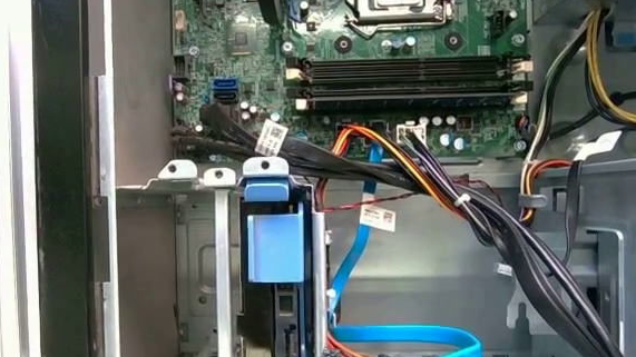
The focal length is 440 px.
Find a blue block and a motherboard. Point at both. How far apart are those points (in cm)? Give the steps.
Blue block: pixel (275, 235), depth ≈ 16.9 cm
Motherboard: pixel (315, 33), depth ≈ 30.6 cm
Difference across the image ≈ 13.4 cm
Depth difference = 30.6 − 16.9 = 13.7 cm
Distance = √(difference across the image² + depth difference²) = √(13.4² + 13.7²) = 19.2 cm
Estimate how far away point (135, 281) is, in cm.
24.1
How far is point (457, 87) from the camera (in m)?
0.293
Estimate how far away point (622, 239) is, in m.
0.213
